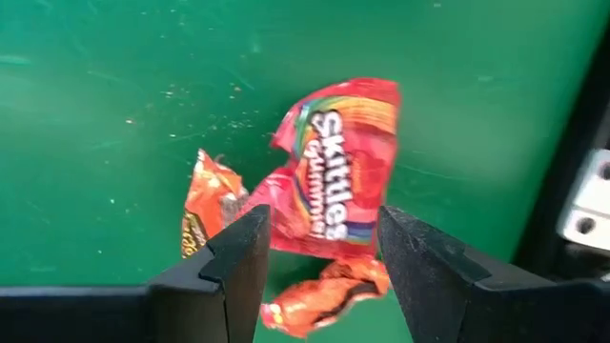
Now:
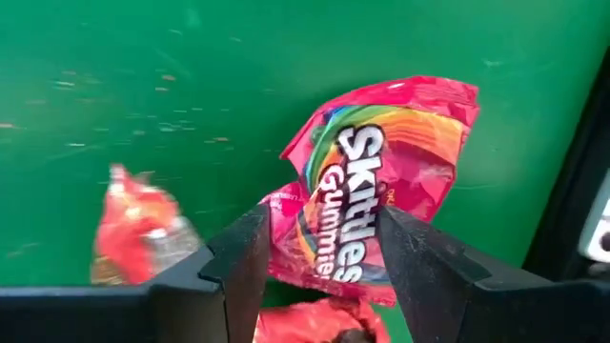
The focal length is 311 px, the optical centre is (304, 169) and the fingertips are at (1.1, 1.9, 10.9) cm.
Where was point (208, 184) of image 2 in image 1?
[259, 167]
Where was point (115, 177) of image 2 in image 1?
[199, 159]
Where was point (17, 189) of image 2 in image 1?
[134, 165]
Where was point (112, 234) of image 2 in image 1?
[197, 198]
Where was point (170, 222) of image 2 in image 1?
[237, 190]
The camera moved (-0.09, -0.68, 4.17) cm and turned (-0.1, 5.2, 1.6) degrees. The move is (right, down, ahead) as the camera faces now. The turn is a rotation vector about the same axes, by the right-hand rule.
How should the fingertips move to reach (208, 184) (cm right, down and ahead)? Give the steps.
In image 1: (259, 167)
Lens distortion: small
With the camera's turn undone = (259, 167) rotated by (0.1, -5.2, -1.6) degrees = (230, 168)
Shift in x = 230 - 208 = 22 px
Pixels from centre = 230 - 304 = -74 px
Depth = (focal length * move right - pixels from centre * move ahead) / shift = (311 * (-0.09) - (-74) * 4.17) / 22 = (-27.99 - (-308.58)) / 22 = 280.59 / 22 = 12.8 cm
Right of the camera = (x - centre x) * depth / focal length = (208 - 304) * 12.8 / 311 = -4.0 cm
Down from the camera = (y - centre y) * depth / focal length = (184 - 169) * 12.8 / 311 = 0.6 cm
Offset = (right, down, depth) - fingertips = (-4.0, 0.6, 12.8) - (1.1, 1.9, 10.9) = (-5.1, -1.3, 1.9) cm
Would the fingertips close on that exact spot? no
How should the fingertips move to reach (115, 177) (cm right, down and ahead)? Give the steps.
In image 1: (199, 159)
Lens distortion: small
With the camera's turn undone = (199, 159) rotated by (0.1, -5.2, -1.6) degrees = (166, 162)
Shift in x = 166 - 115 = 51 px
Pixels from centre = 166 - 304 = -138 px
Depth = (focal length * move right - pixels from centre * move ahead) / shift = (311 * (-0.09) - (-138) * 4.17) / 51 = (-27.99 - (-575.46)) / 51 = 547.47 / 51 = 10.7 cm
Right of the camera = (x - centre x) * depth / focal length = (115 - 304) * 10.7 / 311 = -6.5 cm
Down from the camera = (y - centre y) * depth / focal length = (177 - 169) * 10.7 / 311 = 0.3 cm
Offset = (right, down, depth) - fingertips = (-6.5, 0.3, 10.7) - (1.1, 1.9, 10.9) = (-7.6, -1.6, -0.2) cm
Would the fingertips close on that exact spot? no
